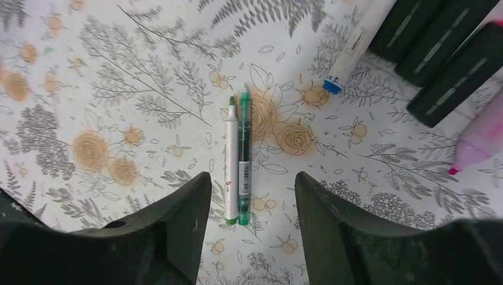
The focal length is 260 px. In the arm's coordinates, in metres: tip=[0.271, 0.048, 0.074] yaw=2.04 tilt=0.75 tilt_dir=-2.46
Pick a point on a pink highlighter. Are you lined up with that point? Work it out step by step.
Pink highlighter: at (481, 139)
Where the gripper would land if lowered straight down: (271, 154)
Gap right in the picture ≈ 0.150 m
Gap up in the picture ≈ 0.016 m
Picture right, in the arm's axes = (cos(yaw), sin(yaw)) = (cos(2.04), sin(2.04)) = (-0.452, 0.892)
Picture up, in the arm's axes = (-sin(yaw), cos(yaw)) = (-0.892, -0.452)
Move = gap right × picture right + gap up × picture up = 0.150 × (-0.452, 0.892) + 0.016 × (-0.892, -0.452) = (-0.082, 0.127) m
New position = tip + move = (0.271, 0.048) + (-0.082, 0.127) = (0.189, 0.175) m
Length of the move = √((-0.082)² + 0.127²) = 0.151 m
Lined up (within 0.02 m)? 0.151 ≥ 0.02, so no
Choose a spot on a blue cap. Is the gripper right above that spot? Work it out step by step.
Blue cap: at (330, 87)
Where the gripper would land if lowered straight down: (271, 154)
Gap right in the picture ≈ 0.047 m
Gap up in the picture ≈ 0.055 m
Picture right, in the arm's axes = (cos(yaw), sin(yaw)) = (cos(2.04), sin(2.04)) = (-0.452, 0.892)
Picture up, in the arm's axes = (-sin(yaw), cos(yaw)) = (-0.892, -0.452)
Move = gap right × picture right + gap up × picture up = 0.047 × (-0.452, 0.892) + 0.055 × (-0.892, -0.452) = (-0.070, 0.017) m
New position = tip + move = (0.271, 0.048) + (-0.070, 0.017) = (0.201, 0.065) m
Length of the move = √((-0.070)² + 0.017²) = 0.072 m
Lined up (within 0.02 m)? 0.072 ≥ 0.02, so no
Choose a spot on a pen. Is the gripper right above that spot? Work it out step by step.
Pen: at (231, 122)
Where the gripper would land if lowered straight down: (271, 154)
Gap right in the picture ≈ -0.032 m
Gap up in the picture ≈ 0.028 m
Picture right, in the arm's axes = (cos(yaw), sin(yaw)) = (cos(2.04), sin(2.04)) = (-0.452, 0.892)
Picture up, in the arm's axes = (-sin(yaw), cos(yaw)) = (-0.892, -0.452)
Move = gap right × picture right + gap up × picture up = -0.032 × (-0.452, 0.892) + 0.028 × (-0.892, -0.452) = (-0.011, -0.041) m
New position = tip + move = (0.271, 0.048) + (-0.011, -0.041) = (0.260, 0.007) m
Length of the move = √((-0.011)² + (-0.041)²) = 0.042 m
Lined up (within 0.02 m)? 0.042 ≥ 0.02, so no
